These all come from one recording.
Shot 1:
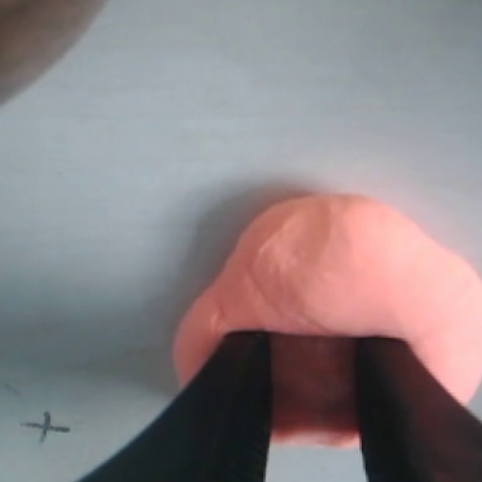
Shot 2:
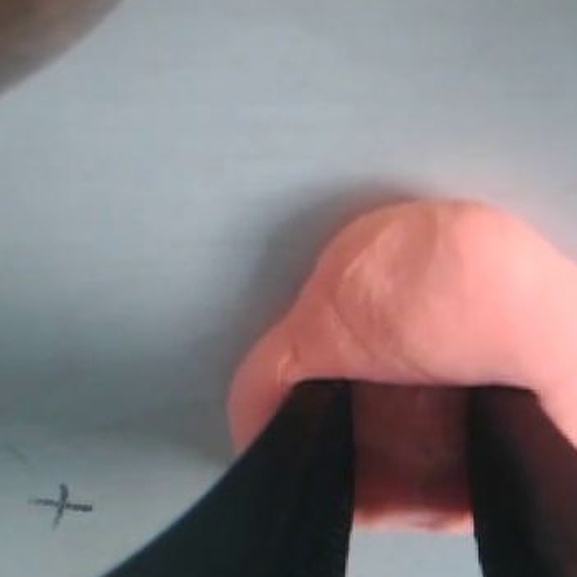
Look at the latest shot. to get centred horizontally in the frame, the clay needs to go left.
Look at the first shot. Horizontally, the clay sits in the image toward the right.
